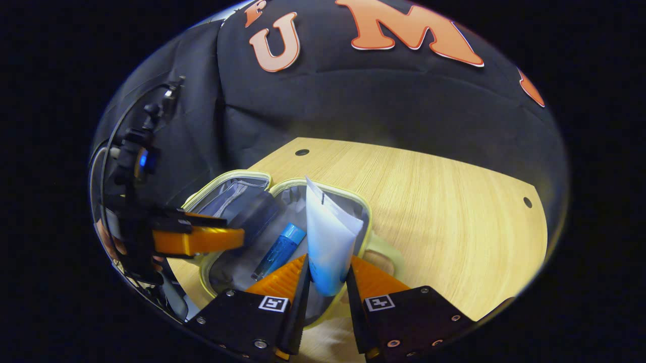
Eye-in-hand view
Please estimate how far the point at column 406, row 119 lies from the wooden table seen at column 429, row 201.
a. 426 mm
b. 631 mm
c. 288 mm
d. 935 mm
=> c.
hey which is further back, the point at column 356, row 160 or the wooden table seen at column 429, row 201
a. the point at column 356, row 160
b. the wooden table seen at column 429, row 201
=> a.
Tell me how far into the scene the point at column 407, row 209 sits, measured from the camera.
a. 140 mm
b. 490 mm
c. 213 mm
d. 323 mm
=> d.
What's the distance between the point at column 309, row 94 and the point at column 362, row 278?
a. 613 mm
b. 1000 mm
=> a.
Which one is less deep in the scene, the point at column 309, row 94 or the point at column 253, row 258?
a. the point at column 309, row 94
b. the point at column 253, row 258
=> b.
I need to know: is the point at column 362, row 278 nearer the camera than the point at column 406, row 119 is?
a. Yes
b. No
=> a.
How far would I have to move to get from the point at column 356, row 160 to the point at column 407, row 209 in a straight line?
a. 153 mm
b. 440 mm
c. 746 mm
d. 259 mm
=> d.
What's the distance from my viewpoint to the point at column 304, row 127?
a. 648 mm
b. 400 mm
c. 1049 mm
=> a.
